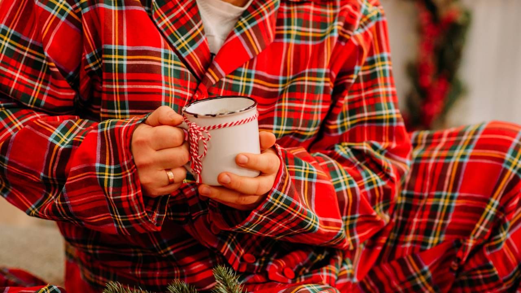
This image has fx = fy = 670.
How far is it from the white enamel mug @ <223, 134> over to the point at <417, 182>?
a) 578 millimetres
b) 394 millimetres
b)
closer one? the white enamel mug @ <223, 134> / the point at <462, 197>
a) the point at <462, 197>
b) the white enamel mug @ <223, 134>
b)
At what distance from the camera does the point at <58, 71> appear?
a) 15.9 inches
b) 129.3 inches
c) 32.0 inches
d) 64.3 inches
c)
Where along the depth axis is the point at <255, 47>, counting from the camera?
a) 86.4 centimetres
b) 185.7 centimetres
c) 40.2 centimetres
a)
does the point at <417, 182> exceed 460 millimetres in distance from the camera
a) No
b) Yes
b)
